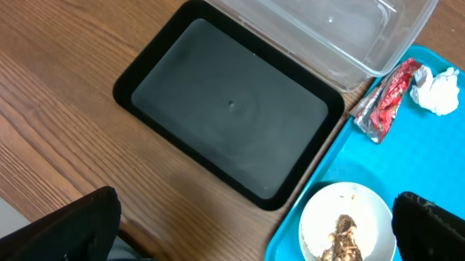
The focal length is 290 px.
Measured sideways from the fingers, the position of the bowl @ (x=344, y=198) is 11.6 centimetres to the right.
Measured from the fingertips, the red wrapper is 34.8 centimetres away.
In the pointing direction, the distance still to close between the jaws and the bowl is 21.8 centimetres.
